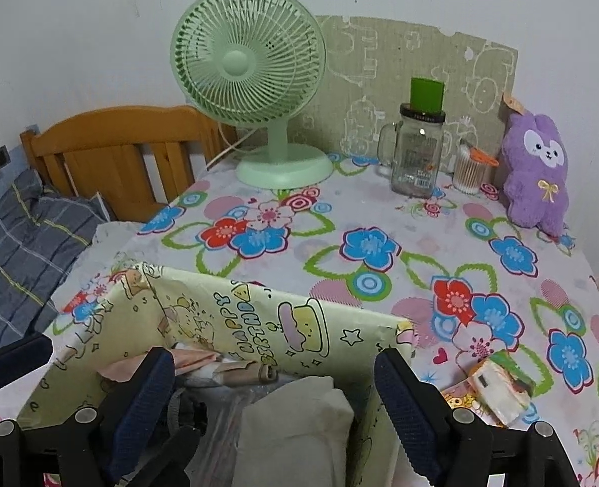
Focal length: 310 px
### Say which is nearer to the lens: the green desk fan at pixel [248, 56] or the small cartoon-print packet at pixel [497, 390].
small cartoon-print packet

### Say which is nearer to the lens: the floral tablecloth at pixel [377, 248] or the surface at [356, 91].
floral tablecloth at pixel [377, 248]

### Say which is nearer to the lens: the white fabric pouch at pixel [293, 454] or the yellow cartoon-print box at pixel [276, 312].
white fabric pouch

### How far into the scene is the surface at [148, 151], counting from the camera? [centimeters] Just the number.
74.2

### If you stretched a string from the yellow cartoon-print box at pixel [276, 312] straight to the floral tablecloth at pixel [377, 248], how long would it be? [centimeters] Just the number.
21.9

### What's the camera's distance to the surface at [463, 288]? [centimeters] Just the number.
31.8

